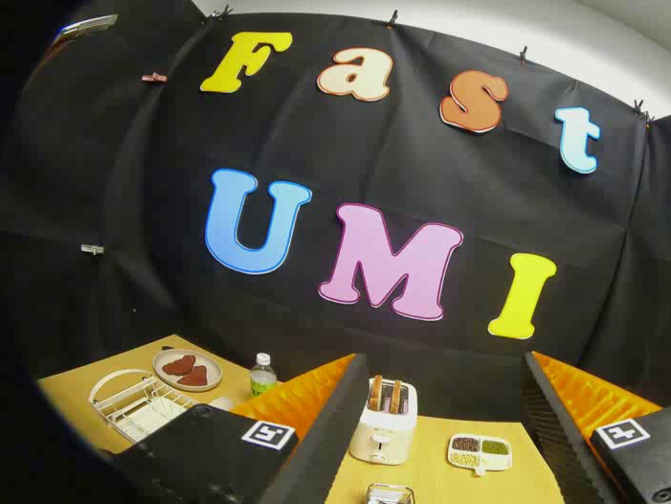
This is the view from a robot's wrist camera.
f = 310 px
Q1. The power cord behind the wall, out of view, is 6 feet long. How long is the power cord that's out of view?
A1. 6 feet

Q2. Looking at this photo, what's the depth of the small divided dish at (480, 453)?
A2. 52.1 cm

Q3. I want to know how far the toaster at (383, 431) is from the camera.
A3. 47.9 cm

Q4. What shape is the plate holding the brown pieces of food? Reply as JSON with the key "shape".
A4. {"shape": "oval"}

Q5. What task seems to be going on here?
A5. A gripper seems to be getting ready to handle breakfast items on a table.

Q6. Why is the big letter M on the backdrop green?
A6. It isn't green; it's pinkish purple.

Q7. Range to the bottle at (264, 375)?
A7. 61.4 cm

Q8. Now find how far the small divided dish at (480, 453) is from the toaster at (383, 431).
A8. 27.8 cm

